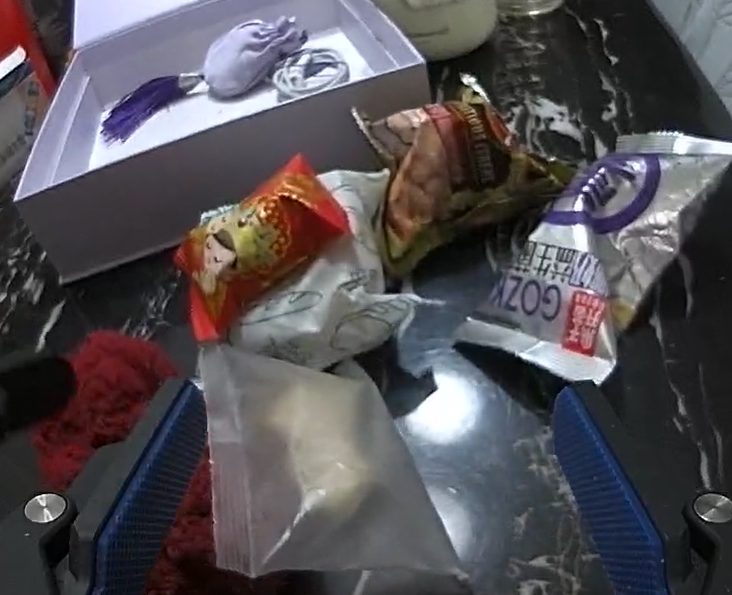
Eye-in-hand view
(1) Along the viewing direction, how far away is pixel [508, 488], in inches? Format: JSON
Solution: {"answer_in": 7.2}
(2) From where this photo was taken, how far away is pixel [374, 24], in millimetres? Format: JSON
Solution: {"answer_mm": 342}
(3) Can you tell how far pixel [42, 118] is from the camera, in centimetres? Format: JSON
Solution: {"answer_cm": 41.7}
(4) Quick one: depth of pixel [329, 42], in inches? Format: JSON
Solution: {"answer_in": 17.0}
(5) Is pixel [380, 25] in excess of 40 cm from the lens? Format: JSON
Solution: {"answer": false}
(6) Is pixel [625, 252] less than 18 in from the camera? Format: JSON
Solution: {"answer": true}
